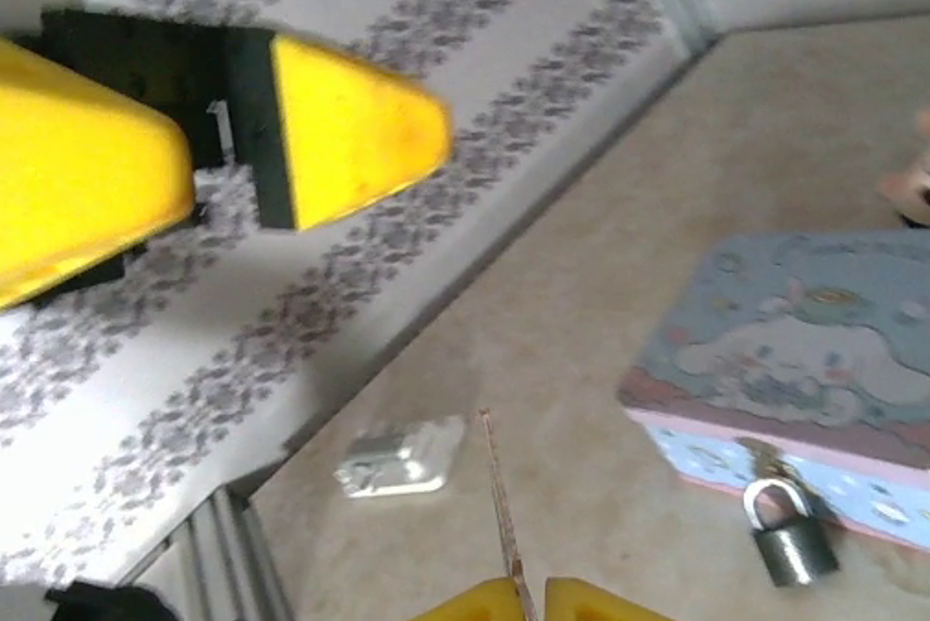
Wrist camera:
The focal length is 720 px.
If a sideways scanning beam hits the padlock after the small silvery packet at 395,456, is it travelling toward the right or left?
Answer: right
Towing the padlock and the small silvery packet at 395,456 away from the lens together, is the small silvery packet at 395,456 the trailing one?
Answer: no
Counting pixel columns from the left edge, does the small silvery packet at 395,456 sit in a higher-numbered column than the padlock?
Answer: no
Which image half, right or left, should the arm drop a lid in so it is on the other side from the pastel-blue cartoon tin at 855,367?
Answer: left
